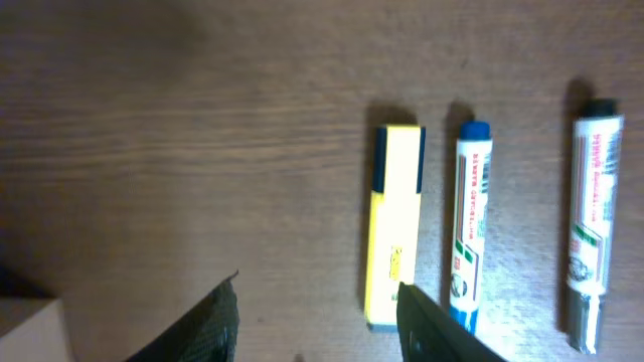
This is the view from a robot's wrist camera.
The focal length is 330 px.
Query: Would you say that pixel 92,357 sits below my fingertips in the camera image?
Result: Yes.
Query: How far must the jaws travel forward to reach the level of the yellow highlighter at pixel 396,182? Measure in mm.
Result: 75 millimeters.
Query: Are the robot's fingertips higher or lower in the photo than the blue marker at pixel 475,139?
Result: The robot's fingertips are lower in the photo.
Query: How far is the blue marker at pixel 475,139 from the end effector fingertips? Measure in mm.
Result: About 112 millimeters straight-line.
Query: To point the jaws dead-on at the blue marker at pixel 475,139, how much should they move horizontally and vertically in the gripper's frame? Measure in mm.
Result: The gripper should go 75 millimeters right and 24 millimeters up.
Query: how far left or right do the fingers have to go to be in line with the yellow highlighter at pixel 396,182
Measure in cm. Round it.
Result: Around 4 centimeters right.
